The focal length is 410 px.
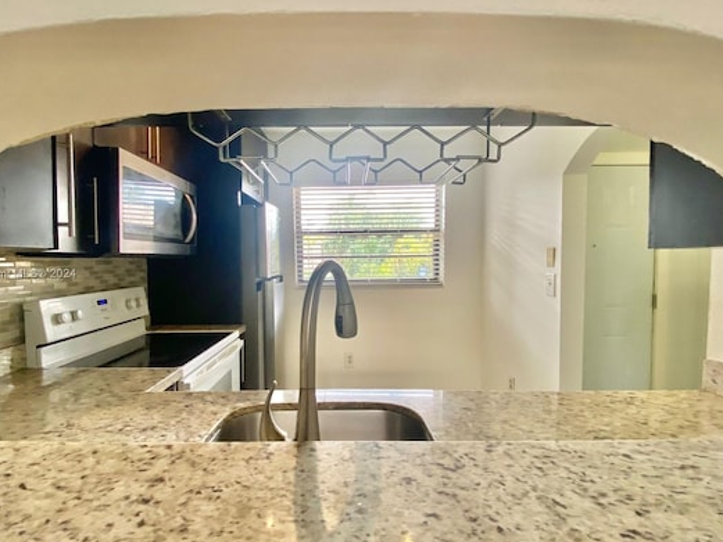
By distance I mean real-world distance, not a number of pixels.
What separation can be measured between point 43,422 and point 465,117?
1.25 metres

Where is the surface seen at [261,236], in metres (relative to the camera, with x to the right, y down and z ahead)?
(-0.63, -0.22, 2.57)

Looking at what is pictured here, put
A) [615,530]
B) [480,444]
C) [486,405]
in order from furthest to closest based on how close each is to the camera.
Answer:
[486,405] > [480,444] > [615,530]

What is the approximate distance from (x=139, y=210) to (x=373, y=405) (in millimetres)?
1210

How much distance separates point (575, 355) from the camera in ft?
7.60

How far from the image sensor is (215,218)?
2.49 metres

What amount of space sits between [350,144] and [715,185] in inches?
116

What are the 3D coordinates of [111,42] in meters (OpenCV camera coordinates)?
(-0.26, -0.24, 0.42)

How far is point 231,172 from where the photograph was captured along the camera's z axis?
2.45 metres

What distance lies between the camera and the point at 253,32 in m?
0.43

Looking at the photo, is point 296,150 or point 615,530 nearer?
point 615,530

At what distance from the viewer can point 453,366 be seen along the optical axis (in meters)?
3.80

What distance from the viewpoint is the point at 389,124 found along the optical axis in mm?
1052

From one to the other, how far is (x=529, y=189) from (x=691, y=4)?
2501 mm

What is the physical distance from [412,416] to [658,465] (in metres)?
0.59

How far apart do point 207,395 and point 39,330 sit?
0.84 m

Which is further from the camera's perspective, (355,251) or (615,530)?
(355,251)

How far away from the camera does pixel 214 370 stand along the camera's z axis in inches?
75.1

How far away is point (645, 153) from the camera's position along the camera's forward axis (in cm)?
253

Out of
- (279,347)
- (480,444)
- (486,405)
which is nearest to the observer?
(480,444)

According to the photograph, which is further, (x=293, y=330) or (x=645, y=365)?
(x=293, y=330)

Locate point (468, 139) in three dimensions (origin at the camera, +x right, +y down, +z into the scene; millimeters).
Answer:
(926, -1152, 3675)

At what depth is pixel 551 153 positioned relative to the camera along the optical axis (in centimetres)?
242
